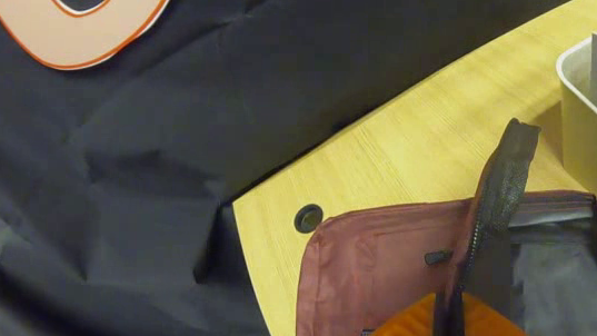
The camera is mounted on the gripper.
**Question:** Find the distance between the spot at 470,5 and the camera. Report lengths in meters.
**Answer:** 0.462 meters.

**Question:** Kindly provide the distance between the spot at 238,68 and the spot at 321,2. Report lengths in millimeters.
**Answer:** 141 millimeters.

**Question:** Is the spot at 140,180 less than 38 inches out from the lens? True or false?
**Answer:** True.

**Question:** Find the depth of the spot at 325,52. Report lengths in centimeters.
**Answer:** 47.3 centimeters.

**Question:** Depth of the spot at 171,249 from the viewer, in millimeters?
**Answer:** 559 millimeters.

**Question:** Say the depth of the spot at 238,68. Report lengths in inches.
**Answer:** 17.8 inches.

